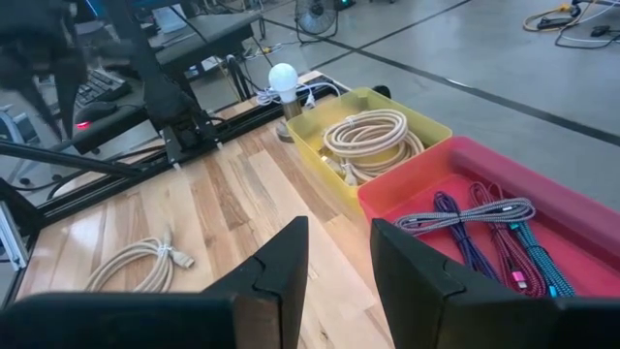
Q: teleop check: sideways distance from claw to the red tray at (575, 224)?
(A) right by 11 in
(B) left by 11 in
A: A
Q: Along the gripper's forward direction, how far do the fingertips have left to the red tray?
(A) 5 in
(B) 8 in
(C) 23 in
(D) 14 in
A: B
